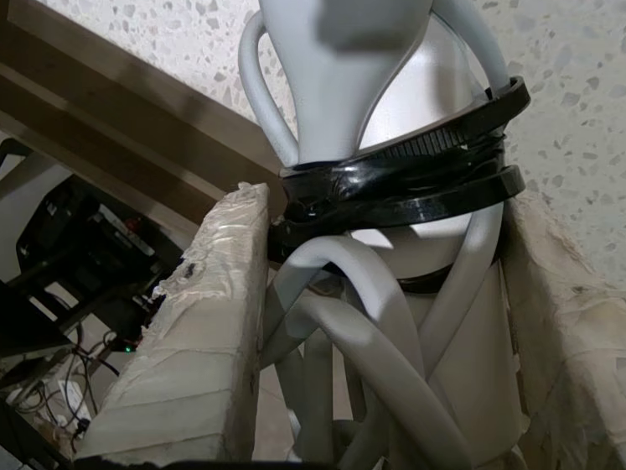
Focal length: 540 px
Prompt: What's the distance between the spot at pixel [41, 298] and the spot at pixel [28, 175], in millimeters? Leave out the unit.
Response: 228

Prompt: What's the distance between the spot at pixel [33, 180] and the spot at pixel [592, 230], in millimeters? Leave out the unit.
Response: 976

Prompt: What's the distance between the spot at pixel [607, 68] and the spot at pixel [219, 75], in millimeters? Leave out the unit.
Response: 123

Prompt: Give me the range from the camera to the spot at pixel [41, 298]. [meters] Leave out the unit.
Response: 0.884

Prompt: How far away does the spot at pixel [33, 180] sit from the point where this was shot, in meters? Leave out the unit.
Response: 0.954

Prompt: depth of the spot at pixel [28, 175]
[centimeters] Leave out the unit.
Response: 96.3

